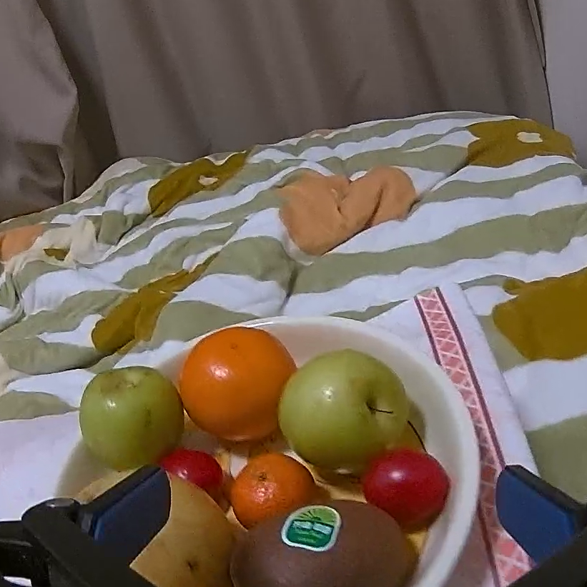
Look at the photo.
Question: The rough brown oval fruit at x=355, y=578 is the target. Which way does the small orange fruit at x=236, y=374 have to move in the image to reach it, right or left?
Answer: right

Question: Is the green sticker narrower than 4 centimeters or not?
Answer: yes

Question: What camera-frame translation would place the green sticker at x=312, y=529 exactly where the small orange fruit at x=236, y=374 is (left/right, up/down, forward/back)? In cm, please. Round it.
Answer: 4 centimeters left; 5 centimeters up; 7 centimeters forward

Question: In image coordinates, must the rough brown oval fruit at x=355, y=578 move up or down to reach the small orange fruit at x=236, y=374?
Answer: up

